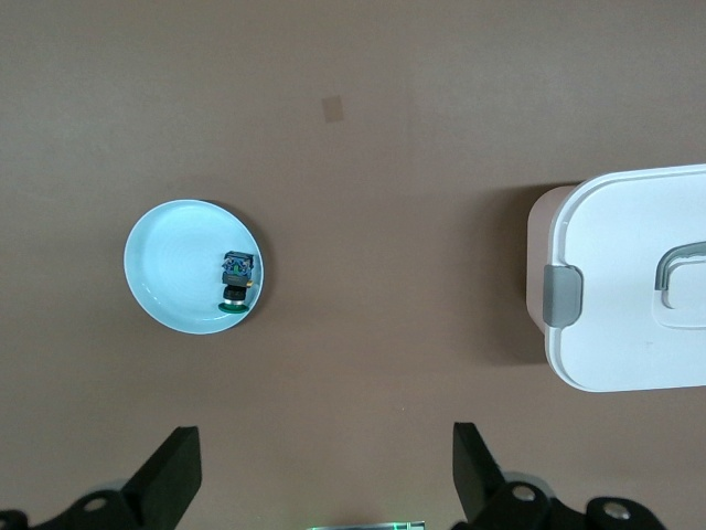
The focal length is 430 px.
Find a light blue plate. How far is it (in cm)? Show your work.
Pixel: (166, 247)
Edges: (124, 267), (264, 267)
Size in the image = 264 - 124 = 140 px
Physical size ≈ 18.7 cm
Distance = focal length * physical size / size in the image = 430 * 18.7 / 140 = 57.4 cm
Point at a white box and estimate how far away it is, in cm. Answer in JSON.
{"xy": [630, 277], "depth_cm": 42.8}
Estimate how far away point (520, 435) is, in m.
0.650
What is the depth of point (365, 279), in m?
0.588
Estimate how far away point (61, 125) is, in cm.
53.6
